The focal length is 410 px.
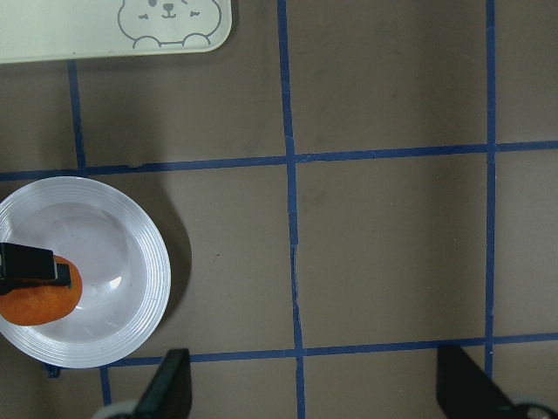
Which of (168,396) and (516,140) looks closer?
(168,396)

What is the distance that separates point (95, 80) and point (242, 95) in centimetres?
17.1

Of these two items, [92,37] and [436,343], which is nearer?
[92,37]

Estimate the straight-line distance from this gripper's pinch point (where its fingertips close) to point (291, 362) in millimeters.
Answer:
380

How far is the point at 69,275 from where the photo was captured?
418mm

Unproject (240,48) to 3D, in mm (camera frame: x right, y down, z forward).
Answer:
(-47, -185, 466)

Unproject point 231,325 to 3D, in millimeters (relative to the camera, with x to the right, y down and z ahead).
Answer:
(-62, 144, 507)

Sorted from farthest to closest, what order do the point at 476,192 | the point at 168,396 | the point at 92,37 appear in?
1. the point at 476,192
2. the point at 92,37
3. the point at 168,396

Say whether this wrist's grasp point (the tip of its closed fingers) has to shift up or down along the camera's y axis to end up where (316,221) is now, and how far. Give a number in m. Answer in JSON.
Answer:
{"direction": "up", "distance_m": 0.043}

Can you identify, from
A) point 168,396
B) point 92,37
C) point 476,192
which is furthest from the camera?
point 476,192

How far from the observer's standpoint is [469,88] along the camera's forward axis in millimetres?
475

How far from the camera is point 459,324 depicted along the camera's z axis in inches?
20.15

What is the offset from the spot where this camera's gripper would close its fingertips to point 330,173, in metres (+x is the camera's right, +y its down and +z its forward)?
(0.047, -0.101, 0.325)

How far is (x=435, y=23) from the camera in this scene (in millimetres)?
466

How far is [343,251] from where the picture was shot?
0.497 meters

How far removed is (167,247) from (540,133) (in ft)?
1.535

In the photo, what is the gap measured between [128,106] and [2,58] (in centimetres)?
15.1

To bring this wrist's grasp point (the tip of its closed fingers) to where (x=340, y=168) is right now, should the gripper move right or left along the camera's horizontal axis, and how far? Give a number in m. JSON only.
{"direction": "right", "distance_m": 0.059}

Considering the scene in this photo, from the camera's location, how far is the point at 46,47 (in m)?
0.459

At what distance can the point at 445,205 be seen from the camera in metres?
0.492

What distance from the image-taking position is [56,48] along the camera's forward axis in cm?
45.9

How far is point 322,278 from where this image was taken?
0.501 meters

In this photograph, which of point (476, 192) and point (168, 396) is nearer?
point (168, 396)

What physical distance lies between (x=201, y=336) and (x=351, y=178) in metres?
0.270

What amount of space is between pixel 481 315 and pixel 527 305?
0.060 metres

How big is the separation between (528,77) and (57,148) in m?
0.561

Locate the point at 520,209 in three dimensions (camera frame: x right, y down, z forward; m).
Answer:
(0.293, -0.001, 0.494)
